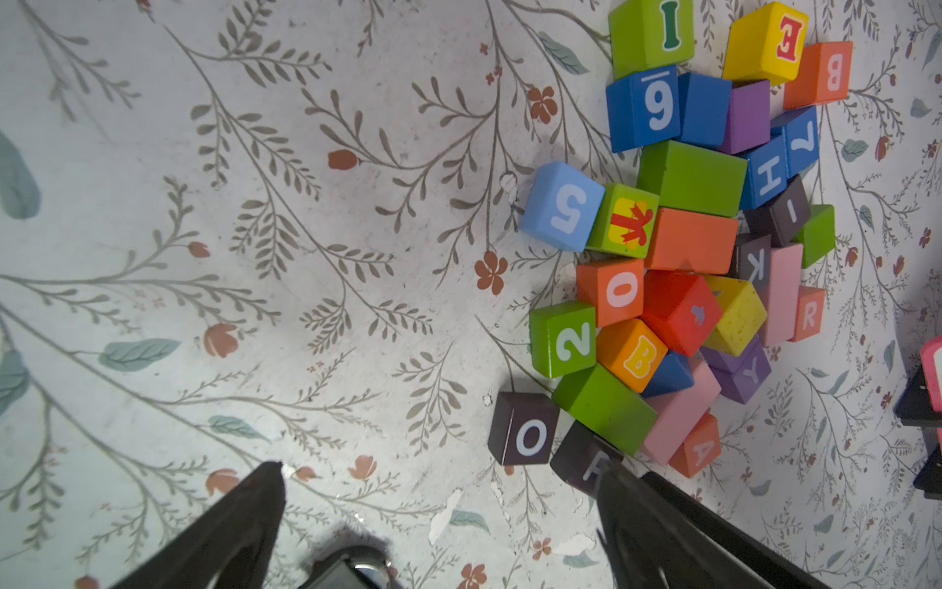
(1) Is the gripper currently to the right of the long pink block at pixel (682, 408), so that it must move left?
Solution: no
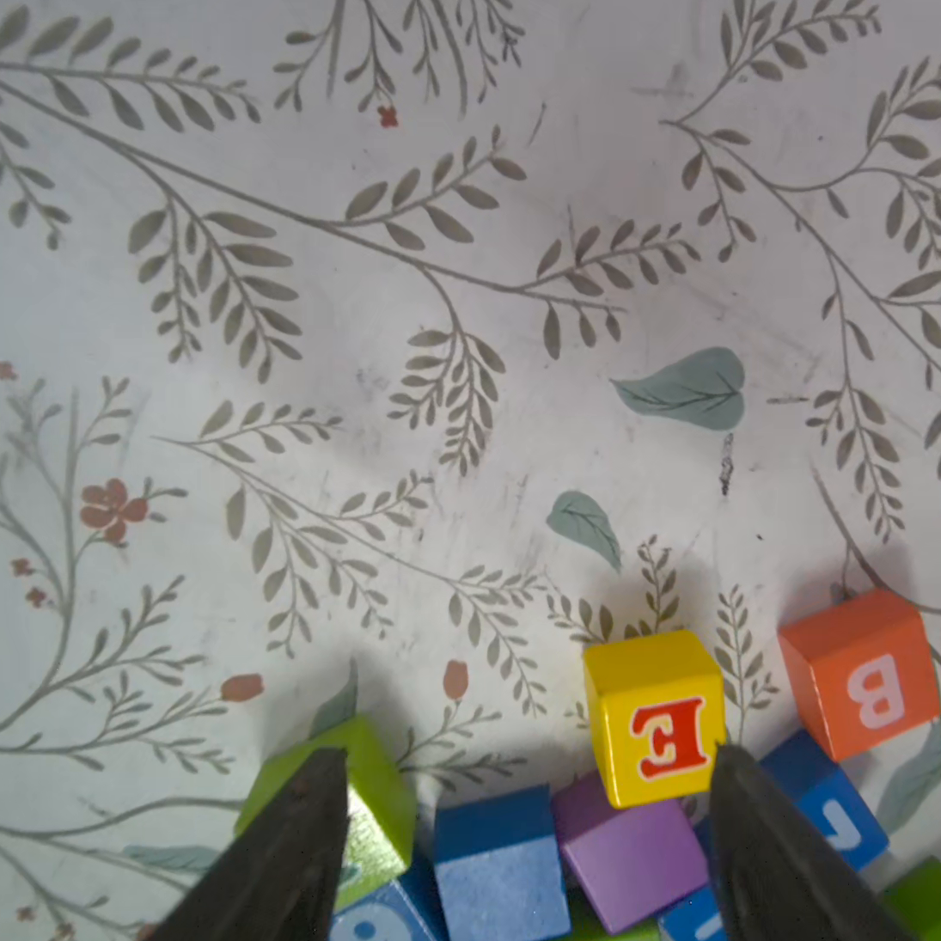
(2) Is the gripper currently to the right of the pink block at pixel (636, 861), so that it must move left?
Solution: no
